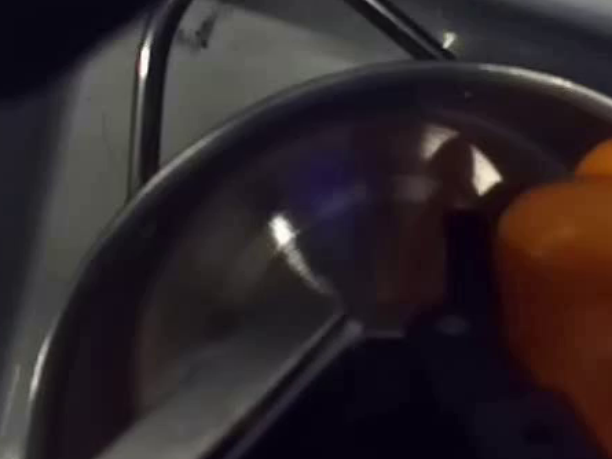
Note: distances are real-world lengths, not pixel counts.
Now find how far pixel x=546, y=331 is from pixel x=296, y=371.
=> ~52 mm
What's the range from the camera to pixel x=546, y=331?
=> Approximately 151 mm.
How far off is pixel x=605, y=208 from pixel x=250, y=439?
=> The distance is about 74 mm.
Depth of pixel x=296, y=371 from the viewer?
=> 115 mm from the camera.
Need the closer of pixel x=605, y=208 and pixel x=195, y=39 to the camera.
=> pixel x=605, y=208
